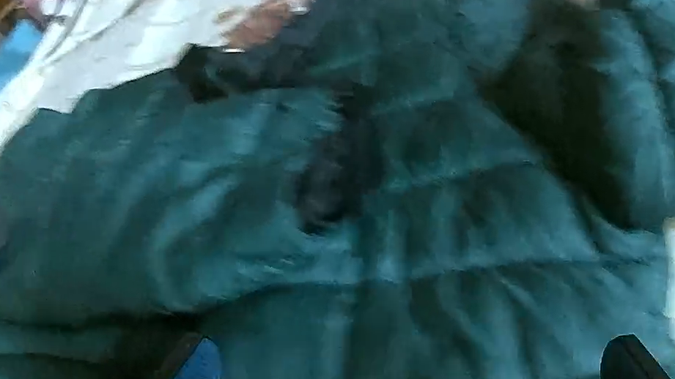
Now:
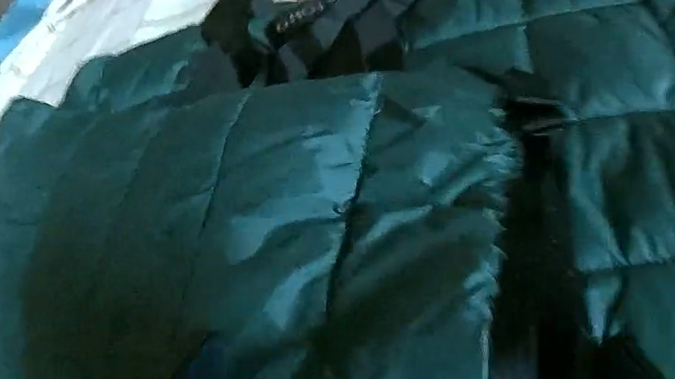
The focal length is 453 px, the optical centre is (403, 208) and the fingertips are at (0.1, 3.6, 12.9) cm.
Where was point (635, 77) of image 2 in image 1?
[430, 78]
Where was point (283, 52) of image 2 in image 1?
[225, 83]
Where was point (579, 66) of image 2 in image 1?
[398, 76]
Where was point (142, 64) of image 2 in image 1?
[127, 95]
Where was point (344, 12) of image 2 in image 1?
[263, 56]
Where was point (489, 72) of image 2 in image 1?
[341, 85]
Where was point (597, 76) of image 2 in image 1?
[408, 80]
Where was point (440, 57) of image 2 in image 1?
[320, 80]
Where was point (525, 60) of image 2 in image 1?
[364, 78]
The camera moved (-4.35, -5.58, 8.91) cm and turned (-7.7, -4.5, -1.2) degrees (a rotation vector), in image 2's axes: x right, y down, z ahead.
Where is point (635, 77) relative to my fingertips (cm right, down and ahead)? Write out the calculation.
In image 1: (430, 78)
Lens distortion: too large to triangulate
Estimated depth ~ 13.6 cm
Right of the camera ~ 8.0 cm
Down from the camera ~ -4.5 cm
Offset = (right, down, depth) - fingertips = (8.0, -4.5, 13.6) - (0.1, 3.6, 12.9) = (7.9, -8.1, 0.7) cm
Between the fingers? no
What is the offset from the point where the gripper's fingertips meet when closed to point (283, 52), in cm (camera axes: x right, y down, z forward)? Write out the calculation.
In image 1: (225, 83)
Lens distortion: too large to triangulate
Estimated depth ~ 19.2 cm
Right of the camera ~ -5.5 cm
Down from the camera ~ -7.1 cm
Offset = (right, down, depth) - fingertips = (-5.5, -7.1, 19.2) - (0.1, 3.6, 12.9) = (-5.6, -10.7, 6.3) cm
Between the fingers? no
